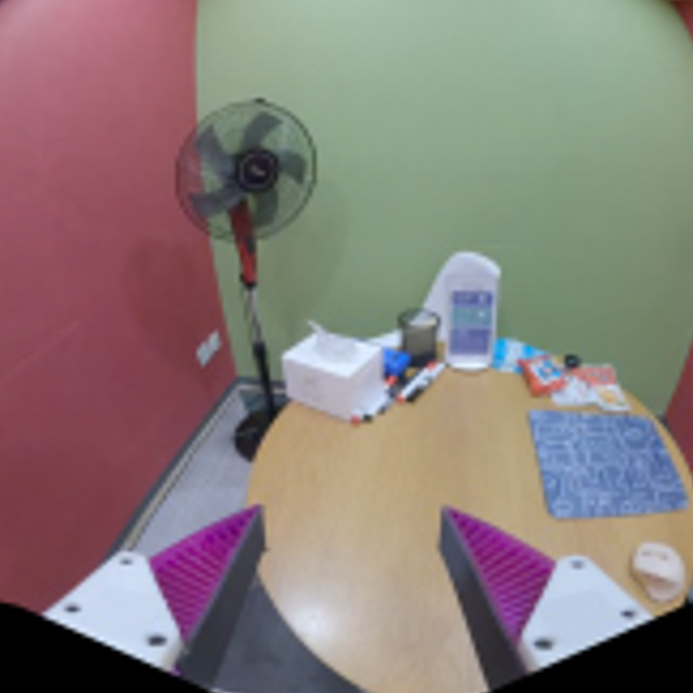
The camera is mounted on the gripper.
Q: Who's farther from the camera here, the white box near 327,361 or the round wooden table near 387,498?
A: The white box
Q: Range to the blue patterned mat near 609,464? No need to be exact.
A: 19 in
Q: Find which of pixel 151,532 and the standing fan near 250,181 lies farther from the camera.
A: Pixel 151,532
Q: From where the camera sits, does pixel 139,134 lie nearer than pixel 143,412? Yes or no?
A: Yes
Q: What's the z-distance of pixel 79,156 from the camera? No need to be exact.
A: 32 in
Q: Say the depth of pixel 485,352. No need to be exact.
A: 30 in
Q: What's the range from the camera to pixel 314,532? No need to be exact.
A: 18 in
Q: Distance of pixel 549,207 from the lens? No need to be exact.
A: 49 in
